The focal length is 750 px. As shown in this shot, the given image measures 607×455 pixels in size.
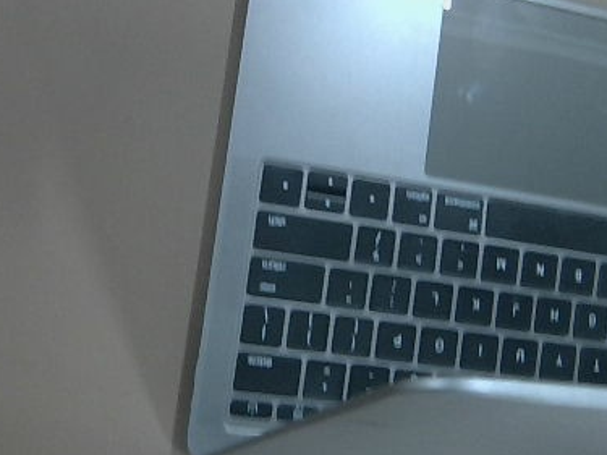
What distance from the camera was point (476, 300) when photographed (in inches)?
13.01

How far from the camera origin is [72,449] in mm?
295

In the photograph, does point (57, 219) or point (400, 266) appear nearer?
point (57, 219)

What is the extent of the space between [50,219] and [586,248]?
23.2cm

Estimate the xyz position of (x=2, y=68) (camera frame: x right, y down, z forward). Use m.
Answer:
(-0.118, -0.062, 0.286)

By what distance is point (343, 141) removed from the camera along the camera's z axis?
316 millimetres

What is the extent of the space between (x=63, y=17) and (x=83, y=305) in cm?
11.5

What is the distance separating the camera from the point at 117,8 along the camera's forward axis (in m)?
0.298

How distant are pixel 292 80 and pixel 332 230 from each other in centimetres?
6.5

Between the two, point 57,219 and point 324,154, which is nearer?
point 57,219

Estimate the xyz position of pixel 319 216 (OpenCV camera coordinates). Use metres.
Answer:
(0.007, -0.005, 0.314)

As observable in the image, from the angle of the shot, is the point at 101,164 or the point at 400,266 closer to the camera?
the point at 101,164

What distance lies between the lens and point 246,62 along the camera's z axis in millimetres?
306

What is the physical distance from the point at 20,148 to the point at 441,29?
18.4 cm

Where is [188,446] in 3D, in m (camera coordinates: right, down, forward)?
(-0.046, 0.087, 0.306)

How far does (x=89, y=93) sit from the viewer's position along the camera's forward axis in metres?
0.295

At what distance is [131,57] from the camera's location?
300 millimetres

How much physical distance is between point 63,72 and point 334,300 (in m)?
0.143

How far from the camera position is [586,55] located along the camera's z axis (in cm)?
34.7

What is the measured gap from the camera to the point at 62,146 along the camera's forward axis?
293mm

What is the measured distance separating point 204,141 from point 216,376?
0.311ft
